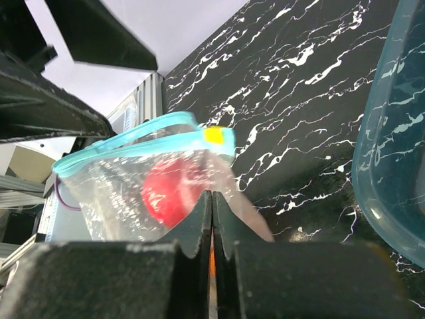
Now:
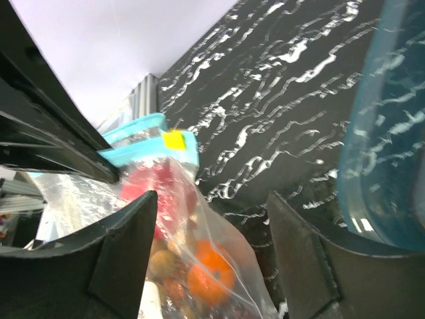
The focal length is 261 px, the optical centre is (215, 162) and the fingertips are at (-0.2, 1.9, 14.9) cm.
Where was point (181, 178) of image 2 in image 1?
[218, 169]
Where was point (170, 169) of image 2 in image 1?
[207, 160]
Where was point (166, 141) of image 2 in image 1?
[205, 136]
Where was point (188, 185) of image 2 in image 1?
[226, 175]
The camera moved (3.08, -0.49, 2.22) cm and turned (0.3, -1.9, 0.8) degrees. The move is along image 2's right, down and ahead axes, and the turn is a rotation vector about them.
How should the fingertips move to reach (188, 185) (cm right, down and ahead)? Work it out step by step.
In image 1: (226, 175)
Lens distortion: small
Without the rotation = (226, 175) rotated by (-0.3, 1.9, -0.8) degrees = (235, 176)
Disparity in x = 235 − 188 = 47 px
Pixels from centre = 235 − 215 = 20 px
Depth = (focal length × move right − pixels from centre × move ahead) / disparity = (261 × 3.08 − 20 × 2.22) / 47 = (803.88 − 44.4) / 47 = 759.48 / 47 = 16.2 cm
Right of the camera = (x − centre x) × depth / focal length = (188 − 215) × 16.2 / 261 = -1.7 cm
Down from the camera = (y − centre y) × depth / focal length = (185 − 162) × 16.2 / 261 = 1.4 cm
Offset = (right, down, depth) − fingertips = (-1.7, 1.4, 16.2) − (-0.2, 1.9, 14.9) = (-1.5, -0.5, 1.3) cm
Would the fingertips close on that exact spot? maybe
